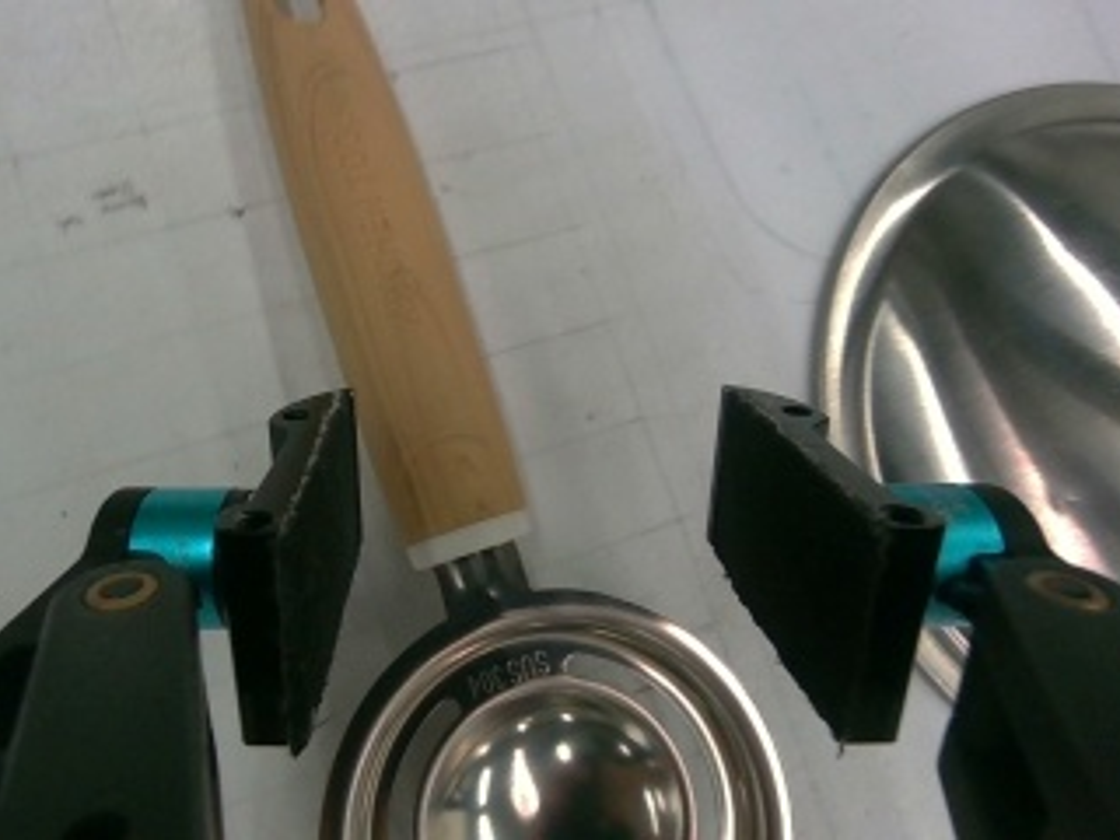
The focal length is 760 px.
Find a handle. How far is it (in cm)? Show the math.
Position in the image: (379, 253)
Opposite edges: (320, 290), (450, 248)
Size in pixels = sqrt((450 - 320)**2 + (290 - 248)**2) = 137 px
True size ~ 2.2 cm
Depth = focal length * true size / size in pixels = 760 * 2.2 / 137 = 12.2 cm
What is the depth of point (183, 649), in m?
0.059
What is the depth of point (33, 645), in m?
0.064
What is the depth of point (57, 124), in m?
0.135
